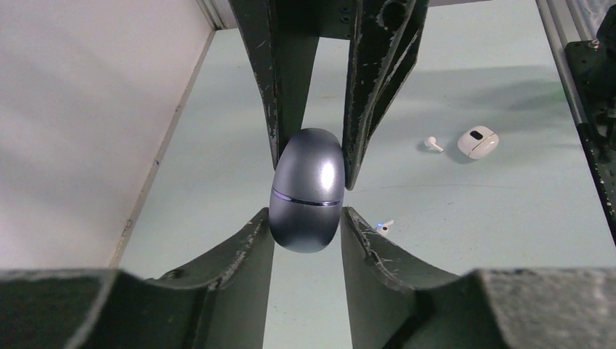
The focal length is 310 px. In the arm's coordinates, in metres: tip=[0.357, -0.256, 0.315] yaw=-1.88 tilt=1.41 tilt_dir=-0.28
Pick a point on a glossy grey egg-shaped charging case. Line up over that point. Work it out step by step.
Glossy grey egg-shaped charging case: at (306, 185)
Where the gripper would land: (363, 307)
Offset right in the picture ≈ 0.008 m, ignoring height (the point only appears left of the landing spot because of the viewpoint)
Offset up in the picture ≈ -0.004 m
Picture right, in the arm's axes = (cos(yaw), sin(yaw)) = (cos(-1.88), sin(-1.88)) = (-0.304, -0.953)
Picture up, in the arm's axes = (-sin(yaw), cos(yaw)) = (0.953, -0.304)
Move = offset right · picture right + offset up · picture up = 0.008 · (-0.304, -0.953) + (-0.004) · (0.953, -0.304) = (-0.006, -0.006) m
New position = tip + move = (0.357, -0.256) + (-0.006, -0.006) = (0.351, -0.262) m
Length of the move = √((-0.006)² + (-0.006)²) = 0.008 m
Lined up before the move (within 0.02 m)? 0.008 < 0.02, so yes
